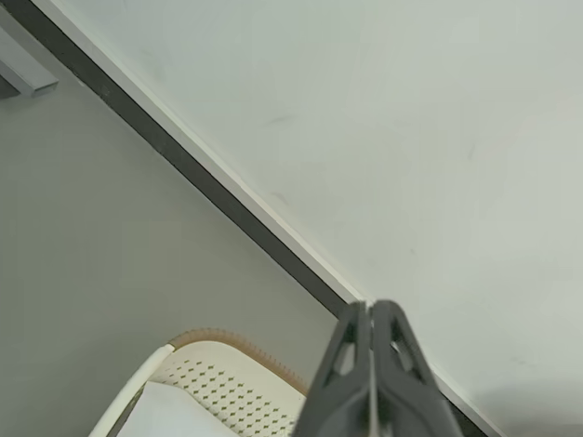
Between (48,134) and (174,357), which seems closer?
(174,357)

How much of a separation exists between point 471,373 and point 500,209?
337 mm

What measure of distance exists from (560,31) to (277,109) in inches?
14.50

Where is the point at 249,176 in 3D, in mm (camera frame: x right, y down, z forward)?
(-61, -65, 741)

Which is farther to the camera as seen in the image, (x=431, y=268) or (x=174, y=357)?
(x=431, y=268)

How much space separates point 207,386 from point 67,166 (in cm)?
35.6

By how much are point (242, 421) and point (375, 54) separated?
0.48m

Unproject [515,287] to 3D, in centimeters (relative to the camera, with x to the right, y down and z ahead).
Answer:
(35.0, 10.5, 66.1)

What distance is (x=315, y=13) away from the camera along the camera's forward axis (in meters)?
0.59

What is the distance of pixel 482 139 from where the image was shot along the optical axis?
22.95 inches

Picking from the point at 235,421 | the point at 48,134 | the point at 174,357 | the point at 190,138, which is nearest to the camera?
the point at 174,357

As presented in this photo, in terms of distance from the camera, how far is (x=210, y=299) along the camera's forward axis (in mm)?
665

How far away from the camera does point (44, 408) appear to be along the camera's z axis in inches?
18.17

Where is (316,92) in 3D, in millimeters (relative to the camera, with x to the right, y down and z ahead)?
(37, -168, 638)

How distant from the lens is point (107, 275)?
0.59m

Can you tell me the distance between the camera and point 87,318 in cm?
54.5

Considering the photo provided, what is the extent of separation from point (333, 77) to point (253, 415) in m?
0.44

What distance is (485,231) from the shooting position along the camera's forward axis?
0.64 meters

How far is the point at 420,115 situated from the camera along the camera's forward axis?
600 mm

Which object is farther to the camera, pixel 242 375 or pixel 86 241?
pixel 86 241

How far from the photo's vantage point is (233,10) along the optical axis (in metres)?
0.63

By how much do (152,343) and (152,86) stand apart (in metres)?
0.38

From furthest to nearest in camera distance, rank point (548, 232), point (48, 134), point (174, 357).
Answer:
point (48, 134) > point (548, 232) > point (174, 357)
